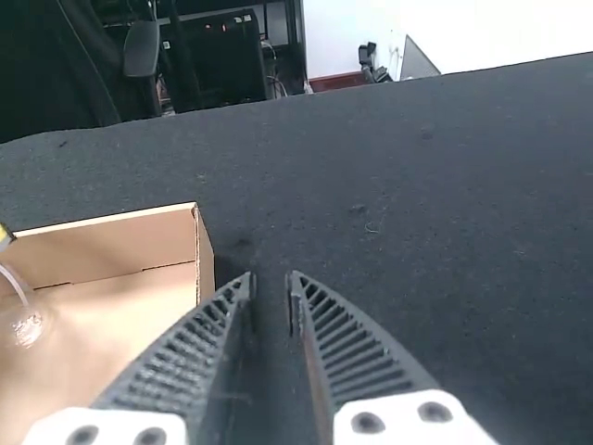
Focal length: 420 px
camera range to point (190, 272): 10.7 inches
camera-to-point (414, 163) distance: 12.8 inches
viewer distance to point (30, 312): 10.4 inches
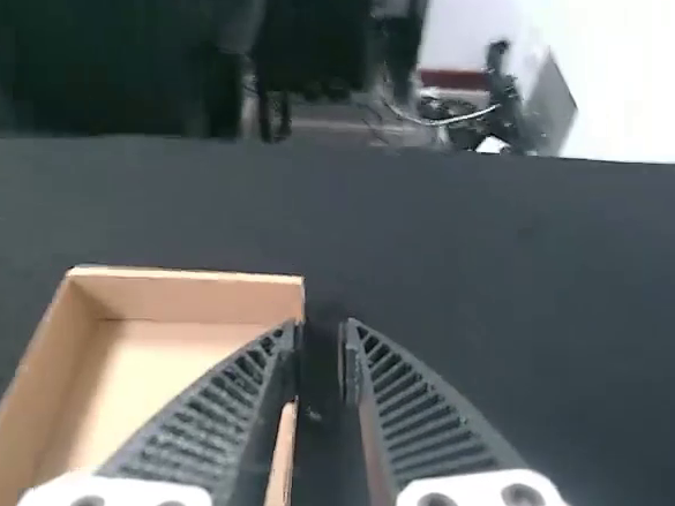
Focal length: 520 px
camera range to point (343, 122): 59.1 inches
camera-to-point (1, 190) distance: 17.0 inches
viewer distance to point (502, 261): 15.6 inches
